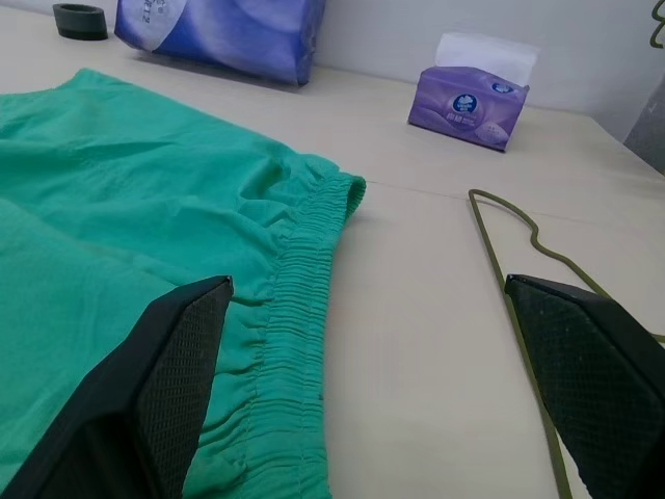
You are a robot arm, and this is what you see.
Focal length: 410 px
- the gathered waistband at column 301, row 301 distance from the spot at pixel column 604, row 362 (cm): 13.1
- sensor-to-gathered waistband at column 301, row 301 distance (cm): 18.5
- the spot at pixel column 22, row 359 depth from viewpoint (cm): 14.8
